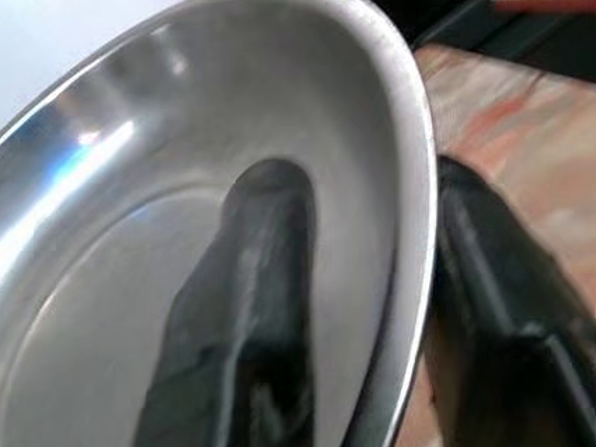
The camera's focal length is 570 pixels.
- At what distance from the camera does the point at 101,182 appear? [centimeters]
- 19.3 cm
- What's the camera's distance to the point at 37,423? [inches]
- 6.3 in
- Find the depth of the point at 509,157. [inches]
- 16.0 in
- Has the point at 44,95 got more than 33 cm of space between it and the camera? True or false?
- false
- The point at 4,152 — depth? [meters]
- 0.194 m
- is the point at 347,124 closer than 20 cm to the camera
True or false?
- true
